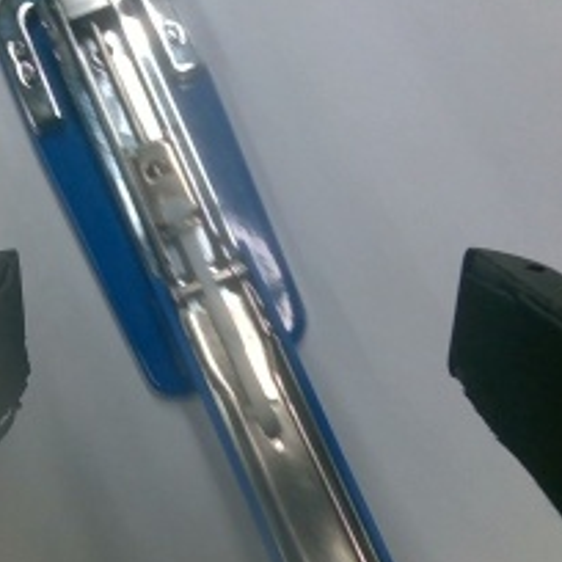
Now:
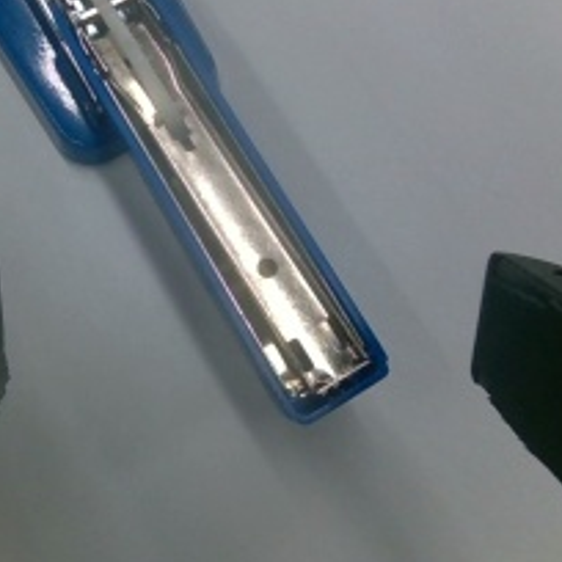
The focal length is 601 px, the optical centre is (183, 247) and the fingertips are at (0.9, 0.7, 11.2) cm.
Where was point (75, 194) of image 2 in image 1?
[155, 426]
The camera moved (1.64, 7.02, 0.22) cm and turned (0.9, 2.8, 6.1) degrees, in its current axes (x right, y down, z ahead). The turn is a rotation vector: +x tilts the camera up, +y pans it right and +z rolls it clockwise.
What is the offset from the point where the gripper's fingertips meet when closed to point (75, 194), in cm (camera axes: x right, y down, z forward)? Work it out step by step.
In image 1: (155, 426)
Lens distortion: small
With the camera's turn undone = (155, 426) rotated by (-0.9, -2.8, -6.1) degrees = (145, 440)
Parallax in y = 440 - 194 = 246 px
Pixels from centre = 440 - 247 = 193 px
Depth = (focal length * move down - pixels from centre * move ahead) / parallax = (601 * 7.02 - 193 * 0.22) / 246 = (4219.02 - 42.46) / 246 = 4176.56 / 246 = 17.0 cm
Right of the camera = (x - centre x) * depth / focal length = (75 - 183) * 17.0 / 601 = -3.1 cm
Down from the camera = (y - centre y) * depth / focal length = (194 - 247) * 17.0 / 601 = -1.5 cm
Offset = (right, down, depth) - fingertips = (-3.1, -1.5, 17.0) - (0.9, 0.7, 11.2) = (-4.0, -2.2, 5.8) cm
Would the fingertips close on that exact spot? no
